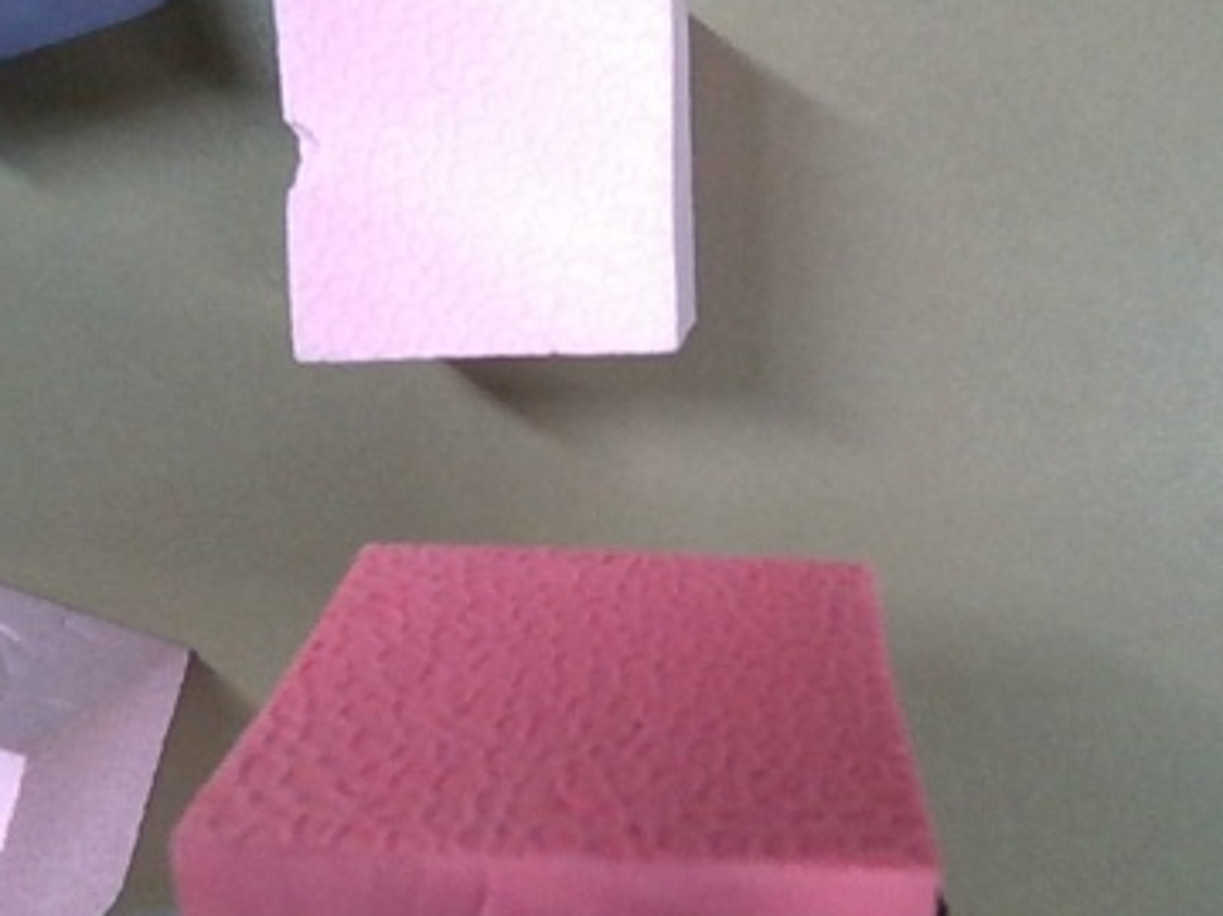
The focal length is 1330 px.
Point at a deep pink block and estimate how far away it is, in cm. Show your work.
Pixel: (563, 818)
Edge pixels: (264, 711), (935, 903)
Span in pixels = √((935 − 264)² + (903 − 711)²) = 698 px
True span ≈ 6.0 cm
Depth = focal length × true span ÷ span in pixels = 1330 × 6.0 ÷ 698 = 11.4 cm
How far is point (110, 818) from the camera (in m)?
0.262
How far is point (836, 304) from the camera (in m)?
0.257
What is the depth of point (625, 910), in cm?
10.0
